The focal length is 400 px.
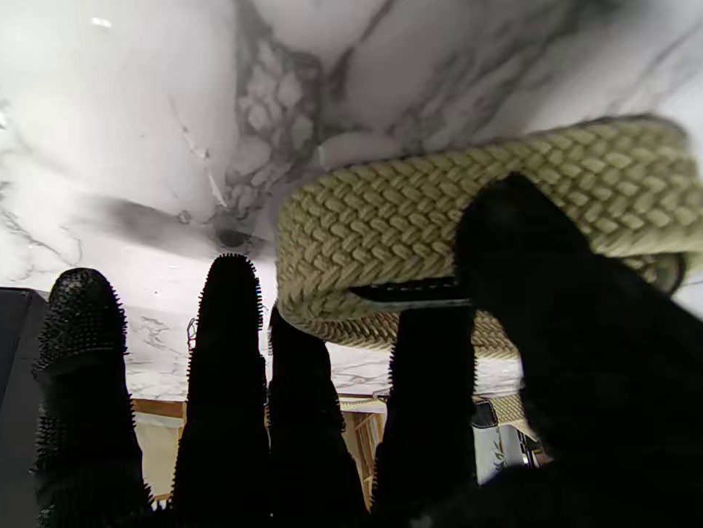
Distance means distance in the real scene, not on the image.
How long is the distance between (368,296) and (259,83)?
62 mm

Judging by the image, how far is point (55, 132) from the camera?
0.281 ft

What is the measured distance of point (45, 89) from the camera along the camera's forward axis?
75 millimetres

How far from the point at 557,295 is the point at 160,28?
0.263 feet

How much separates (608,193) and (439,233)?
0.04 meters

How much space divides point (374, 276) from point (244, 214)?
5.0 centimetres

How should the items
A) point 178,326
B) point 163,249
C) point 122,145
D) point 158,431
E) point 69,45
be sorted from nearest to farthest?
point 69,45
point 122,145
point 163,249
point 178,326
point 158,431

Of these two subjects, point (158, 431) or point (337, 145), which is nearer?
point (337, 145)

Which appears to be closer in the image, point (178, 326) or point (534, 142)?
point (534, 142)

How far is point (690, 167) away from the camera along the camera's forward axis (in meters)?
0.10

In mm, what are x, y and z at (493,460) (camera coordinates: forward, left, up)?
(1231, -416, -583)

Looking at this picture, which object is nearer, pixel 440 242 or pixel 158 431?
pixel 440 242

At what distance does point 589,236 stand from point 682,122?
3.9 centimetres

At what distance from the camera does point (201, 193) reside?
0.365 feet

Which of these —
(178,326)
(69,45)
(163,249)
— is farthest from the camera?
(178,326)

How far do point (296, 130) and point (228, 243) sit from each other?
2.33 inches

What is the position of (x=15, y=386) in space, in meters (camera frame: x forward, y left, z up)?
(0.149, 0.139, -0.051)

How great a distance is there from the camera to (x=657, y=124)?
103 mm

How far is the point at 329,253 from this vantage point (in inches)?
4.00

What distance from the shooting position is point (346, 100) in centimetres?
8.8

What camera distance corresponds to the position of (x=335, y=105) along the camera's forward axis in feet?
0.29

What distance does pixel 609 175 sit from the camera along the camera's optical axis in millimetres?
99

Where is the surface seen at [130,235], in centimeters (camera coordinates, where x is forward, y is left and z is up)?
(12.8, 7.5, 1.0)
